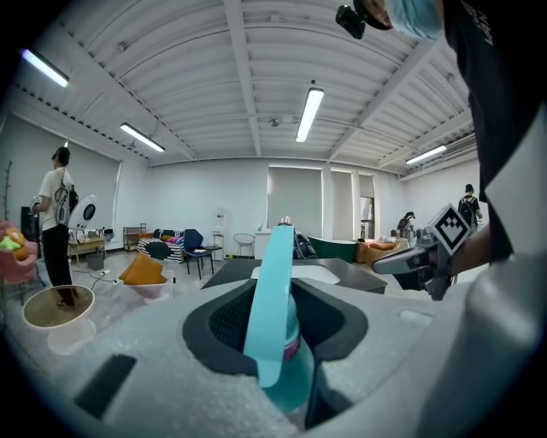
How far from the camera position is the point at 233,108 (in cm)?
179.2

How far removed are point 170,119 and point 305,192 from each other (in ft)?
11.92

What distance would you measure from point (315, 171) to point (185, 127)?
11.478ft

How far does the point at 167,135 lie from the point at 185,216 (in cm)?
216.2

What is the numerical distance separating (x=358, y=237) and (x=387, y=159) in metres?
2.49

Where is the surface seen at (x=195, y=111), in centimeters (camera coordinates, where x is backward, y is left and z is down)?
(-172.6, 141.4, -190.4)

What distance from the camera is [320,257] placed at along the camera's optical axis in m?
3.00

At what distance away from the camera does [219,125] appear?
2.21m

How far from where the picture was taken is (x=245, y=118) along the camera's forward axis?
6.800 feet

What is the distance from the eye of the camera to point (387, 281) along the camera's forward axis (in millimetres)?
1739

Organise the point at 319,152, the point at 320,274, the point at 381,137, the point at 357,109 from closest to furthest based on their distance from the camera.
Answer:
the point at 320,274 < the point at 357,109 < the point at 381,137 < the point at 319,152

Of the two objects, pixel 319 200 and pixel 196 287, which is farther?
pixel 319 200

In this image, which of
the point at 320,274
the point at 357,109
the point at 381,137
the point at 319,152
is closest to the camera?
the point at 320,274

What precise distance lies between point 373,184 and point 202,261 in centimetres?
535.8

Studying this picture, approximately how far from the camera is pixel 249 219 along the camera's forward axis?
3.35 meters

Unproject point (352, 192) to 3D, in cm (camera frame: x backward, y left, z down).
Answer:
(-356.7, -242.2, -76.4)

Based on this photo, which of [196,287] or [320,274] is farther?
[196,287]

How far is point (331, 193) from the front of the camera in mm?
3510

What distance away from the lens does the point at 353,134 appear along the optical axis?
2085 mm

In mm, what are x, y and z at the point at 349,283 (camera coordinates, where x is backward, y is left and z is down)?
(-534, -367, 325)

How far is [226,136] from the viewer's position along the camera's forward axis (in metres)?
2.62

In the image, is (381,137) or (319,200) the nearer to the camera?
(381,137)

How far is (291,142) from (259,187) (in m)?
1.42
